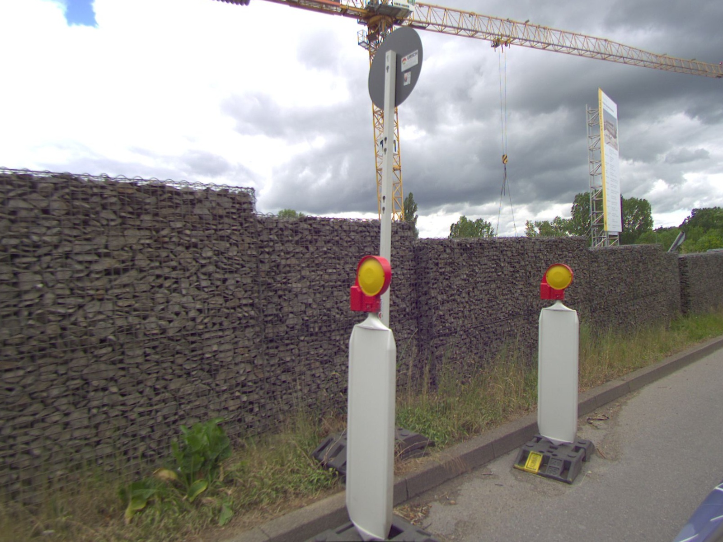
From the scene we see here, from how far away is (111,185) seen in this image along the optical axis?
9.44 feet

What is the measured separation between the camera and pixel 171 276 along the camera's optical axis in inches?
122

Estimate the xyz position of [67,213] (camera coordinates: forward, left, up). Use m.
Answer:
(2.69, 1.75, 0.33)

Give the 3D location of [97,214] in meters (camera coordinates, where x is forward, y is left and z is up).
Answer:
(2.81, 1.63, 0.34)

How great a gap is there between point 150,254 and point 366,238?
6.80 feet

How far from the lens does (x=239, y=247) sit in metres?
3.39

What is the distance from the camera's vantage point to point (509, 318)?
5687 mm

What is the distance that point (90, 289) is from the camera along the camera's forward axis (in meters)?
2.77

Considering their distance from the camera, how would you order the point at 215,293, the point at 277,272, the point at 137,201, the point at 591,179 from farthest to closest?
the point at 591,179
the point at 277,272
the point at 215,293
the point at 137,201

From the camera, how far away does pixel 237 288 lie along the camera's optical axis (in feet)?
11.0

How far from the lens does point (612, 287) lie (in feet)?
26.0

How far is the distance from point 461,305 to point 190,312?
10.0 feet

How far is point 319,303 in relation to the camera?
13.4 ft

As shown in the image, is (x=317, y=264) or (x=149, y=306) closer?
(x=149, y=306)

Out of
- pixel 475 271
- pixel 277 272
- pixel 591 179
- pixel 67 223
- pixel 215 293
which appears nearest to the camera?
pixel 67 223

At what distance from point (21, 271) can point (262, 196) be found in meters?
1.55

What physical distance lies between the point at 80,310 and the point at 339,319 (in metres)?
2.11

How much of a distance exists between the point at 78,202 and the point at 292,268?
1657 millimetres

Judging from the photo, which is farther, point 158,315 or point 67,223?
point 158,315

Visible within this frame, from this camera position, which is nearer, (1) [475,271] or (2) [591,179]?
(1) [475,271]

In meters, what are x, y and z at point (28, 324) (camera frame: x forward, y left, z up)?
(2.56, 1.87, -0.29)

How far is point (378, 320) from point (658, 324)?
6852mm

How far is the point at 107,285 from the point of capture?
2811 mm
